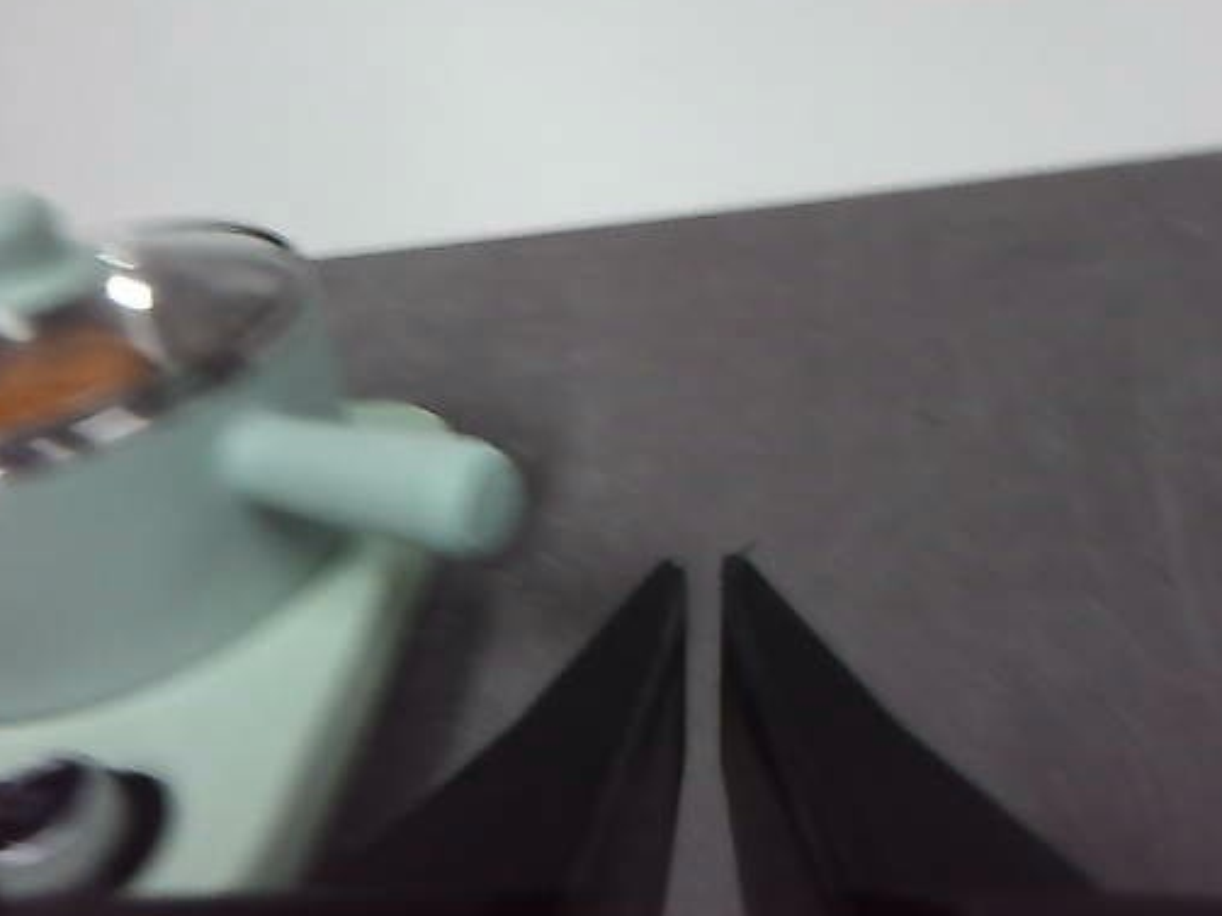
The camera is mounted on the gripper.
Prompt: Does the right side of the frame lie nearer to the orange-brown potato than the left side does?
Response: no

Prompt: A box must be placed so both the orange-brown potato and the handle are to its right in the image. Which one should it sit just beside, the orange-brown potato or the handle?
Response: the orange-brown potato

Prompt: If pixel rows were numbered from the bottom of the photo upward, which of the lid or the handle would sit on a lower-numbered row?
Response: the handle

Prompt: If the handle is dragged toward the steamer, which side of the handle trails, left or right?
Response: right

Prompt: Suppose someone pokes the lid so it slides right in the picture; does it go toward the centre or away from the centre of the frame?
Response: toward the centre

Prompt: Moving the lid away from the photo's centre by pushing: which side is the pusher on, left or right?
Response: right

